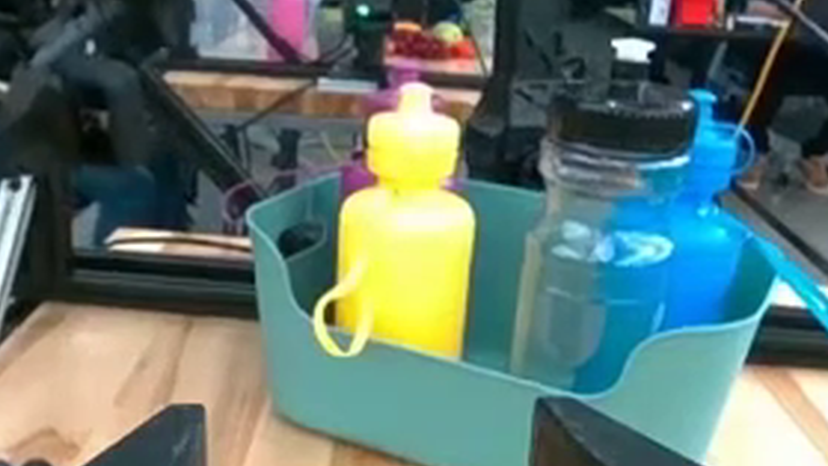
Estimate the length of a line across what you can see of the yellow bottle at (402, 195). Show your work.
True span: about 13.3 cm
Endpoints: (388, 339), (414, 85)
Apparent span = sqrt((414 - 388)^2 + (339 - 85)^2) = 255 px
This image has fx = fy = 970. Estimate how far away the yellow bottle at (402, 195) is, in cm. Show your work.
Depth = focal length * true span / apparent span = 970 * 13.3 / 255 = 50.6 cm
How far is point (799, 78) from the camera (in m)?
3.833
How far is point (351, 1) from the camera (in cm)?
171.4
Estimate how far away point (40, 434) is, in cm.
54.1
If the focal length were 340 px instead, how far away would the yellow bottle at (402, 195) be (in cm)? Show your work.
Depth = focal length * true span / apparent span = 340 * 13.3 / 255 = 17.7 cm
